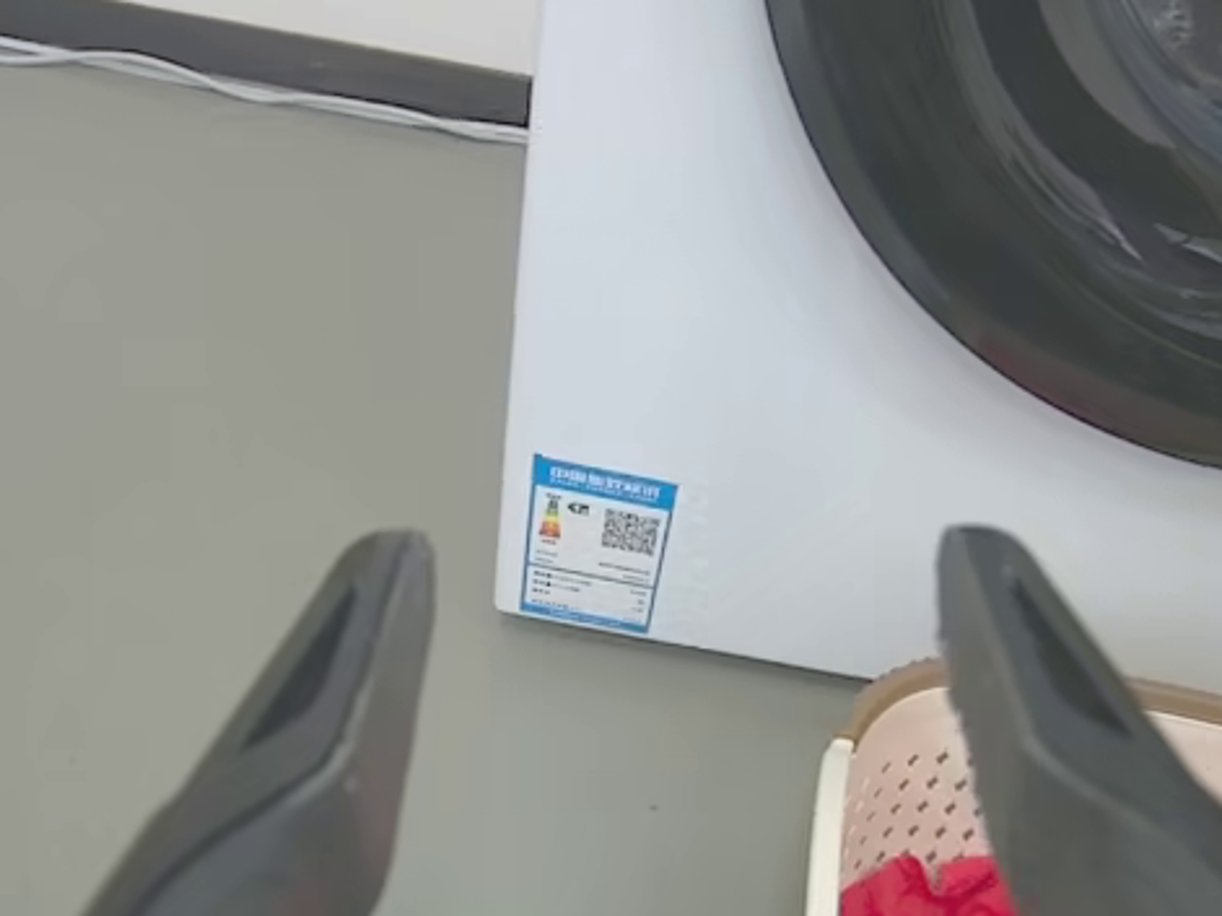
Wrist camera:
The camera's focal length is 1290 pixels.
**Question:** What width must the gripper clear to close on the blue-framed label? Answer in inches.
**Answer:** 2.9 inches.

